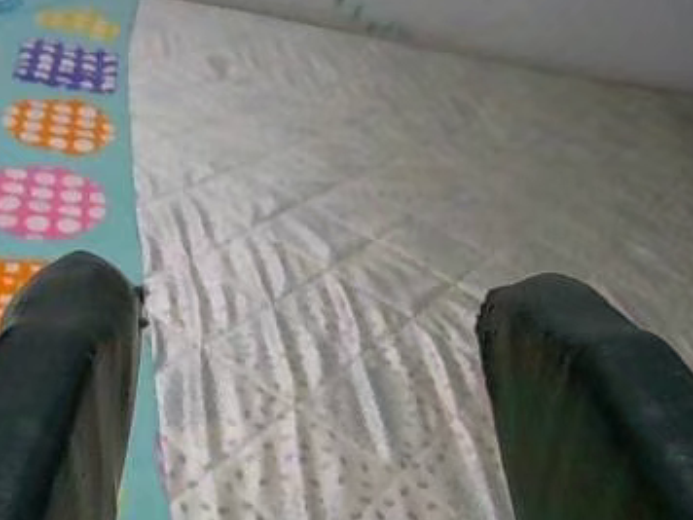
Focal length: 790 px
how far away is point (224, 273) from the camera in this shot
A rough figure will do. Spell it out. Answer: seventy-five centimetres
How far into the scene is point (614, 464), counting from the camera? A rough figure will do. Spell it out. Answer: seven centimetres
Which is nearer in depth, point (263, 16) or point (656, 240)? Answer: point (656, 240)
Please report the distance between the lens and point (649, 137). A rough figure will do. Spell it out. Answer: one hundred forty-seven centimetres
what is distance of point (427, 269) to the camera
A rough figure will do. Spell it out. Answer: eighty-six centimetres
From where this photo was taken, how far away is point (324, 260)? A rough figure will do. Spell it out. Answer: eighty-two centimetres
